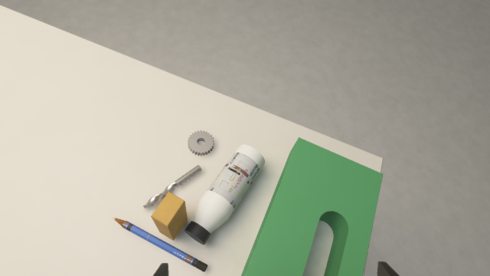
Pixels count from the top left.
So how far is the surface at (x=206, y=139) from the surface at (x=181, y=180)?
7.2 cm
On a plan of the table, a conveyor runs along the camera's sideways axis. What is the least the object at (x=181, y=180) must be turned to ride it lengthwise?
41 deg
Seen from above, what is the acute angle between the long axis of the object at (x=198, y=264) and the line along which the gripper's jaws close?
26 deg
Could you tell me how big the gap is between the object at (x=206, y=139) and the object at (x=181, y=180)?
1.7 cm
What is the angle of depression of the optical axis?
60 deg
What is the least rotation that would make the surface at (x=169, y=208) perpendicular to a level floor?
90 deg
